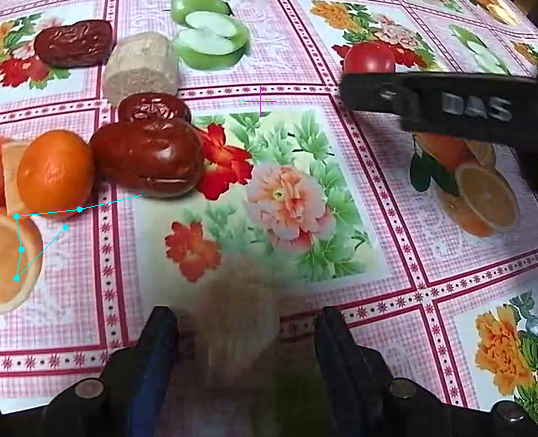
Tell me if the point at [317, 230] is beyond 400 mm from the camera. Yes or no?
No
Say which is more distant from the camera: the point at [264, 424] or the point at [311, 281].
The point at [311, 281], it's more distant.
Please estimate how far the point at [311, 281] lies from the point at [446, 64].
~215 mm
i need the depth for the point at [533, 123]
Its depth is about 82 mm.
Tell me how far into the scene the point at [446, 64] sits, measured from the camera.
Estimated at 252 mm.
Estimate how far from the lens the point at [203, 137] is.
The camera is 170 mm from the point at [203, 137].
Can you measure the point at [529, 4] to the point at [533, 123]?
The distance is about 1744 mm.
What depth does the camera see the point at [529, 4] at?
It's 1145 mm away.
